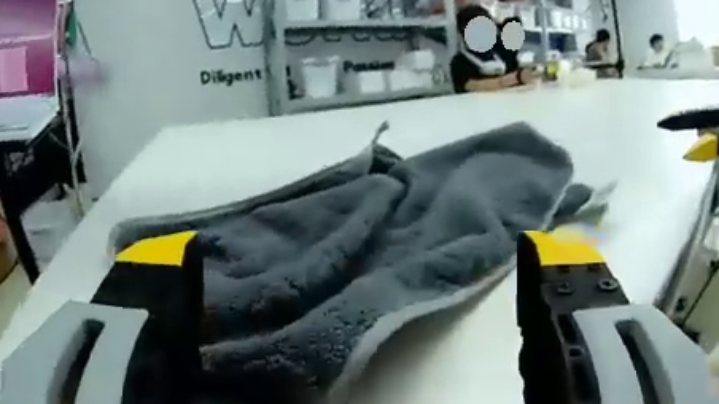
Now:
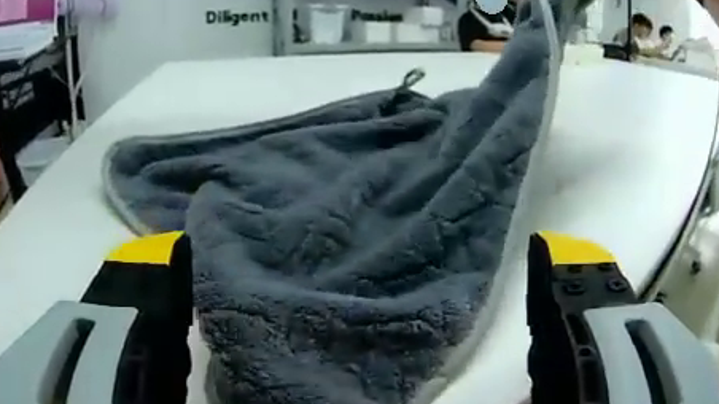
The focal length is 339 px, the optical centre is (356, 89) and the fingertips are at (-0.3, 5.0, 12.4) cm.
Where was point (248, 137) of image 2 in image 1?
[243, 212]
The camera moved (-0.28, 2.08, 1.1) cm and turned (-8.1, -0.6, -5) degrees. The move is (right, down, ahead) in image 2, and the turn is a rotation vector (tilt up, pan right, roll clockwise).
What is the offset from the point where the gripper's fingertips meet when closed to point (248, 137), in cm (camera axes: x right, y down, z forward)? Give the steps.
In image 1: (243, 212)
Lens distortion: too large to triangulate
Estimated depth ≈ 30.6 cm
Right of the camera ≈ -10.2 cm
Down from the camera ≈ 4.5 cm
Offset = (right, down, depth) − fingertips = (-10.2, 4.5, 30.6) − (-0.3, 5.0, 12.4) = (-9.9, -0.5, 18.2) cm
Would the fingertips close on that exact spot? no
